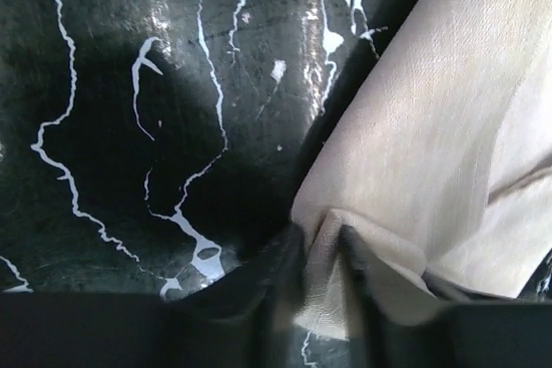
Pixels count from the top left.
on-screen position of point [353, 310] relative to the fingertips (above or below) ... Below.
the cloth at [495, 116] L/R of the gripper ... Right.
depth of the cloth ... 18 centimeters.
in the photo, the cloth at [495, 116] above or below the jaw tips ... Above.
